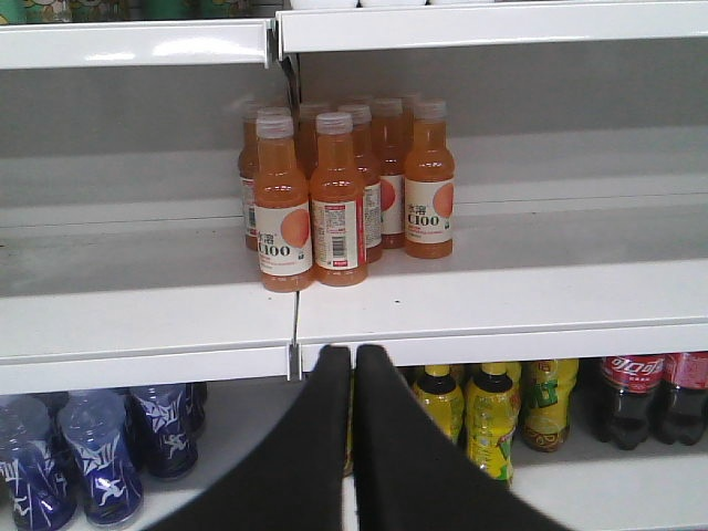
Which one is more distant from the lens: the spot at pixel (398, 165) or the spot at pixel (309, 418)?

spot at pixel (398, 165)

Which one is more distant from the lens: the spot at pixel (478, 289) or the spot at pixel (135, 74)?

spot at pixel (135, 74)

Which one is more distant from the lens: the spot at pixel (439, 465) or the spot at pixel (65, 224)?

spot at pixel (65, 224)

